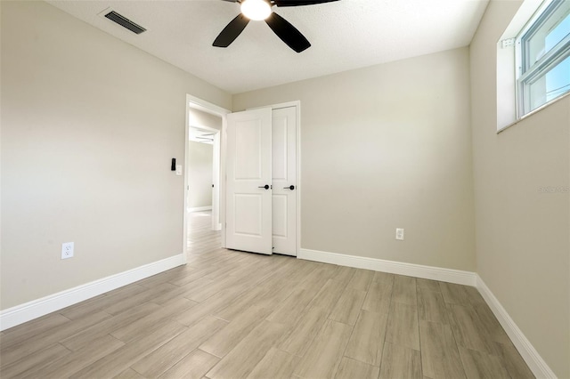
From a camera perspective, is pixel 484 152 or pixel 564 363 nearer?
pixel 564 363

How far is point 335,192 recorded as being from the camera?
116 inches

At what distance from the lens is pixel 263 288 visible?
2.21 m

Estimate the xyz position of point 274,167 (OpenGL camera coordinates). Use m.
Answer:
(-0.15, 0.32, -3.35)

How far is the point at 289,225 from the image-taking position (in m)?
3.25

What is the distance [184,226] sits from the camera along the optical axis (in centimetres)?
289

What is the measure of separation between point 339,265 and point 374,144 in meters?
1.57

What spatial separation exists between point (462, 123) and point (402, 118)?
1.89ft

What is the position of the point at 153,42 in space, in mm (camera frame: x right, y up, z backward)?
(-1350, 1515, -2316)

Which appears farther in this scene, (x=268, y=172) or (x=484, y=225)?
(x=268, y=172)

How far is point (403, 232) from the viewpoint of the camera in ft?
8.50

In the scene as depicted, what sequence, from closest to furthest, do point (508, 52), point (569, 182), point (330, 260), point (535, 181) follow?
point (569, 182) < point (535, 181) < point (508, 52) < point (330, 260)

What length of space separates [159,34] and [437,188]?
325cm

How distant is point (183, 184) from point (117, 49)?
152cm

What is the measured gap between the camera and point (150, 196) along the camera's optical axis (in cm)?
253

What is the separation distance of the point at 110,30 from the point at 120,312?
2.52 metres

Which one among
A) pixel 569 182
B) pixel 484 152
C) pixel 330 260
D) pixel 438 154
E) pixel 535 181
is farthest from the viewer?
pixel 330 260

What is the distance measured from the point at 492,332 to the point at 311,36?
9.21ft

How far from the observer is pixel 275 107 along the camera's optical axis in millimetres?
3340

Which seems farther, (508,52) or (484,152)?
(484,152)

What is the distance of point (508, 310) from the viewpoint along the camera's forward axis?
1.53 metres

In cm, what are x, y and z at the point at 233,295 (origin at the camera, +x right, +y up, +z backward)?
(-47, -97, -205)

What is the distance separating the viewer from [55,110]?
183cm
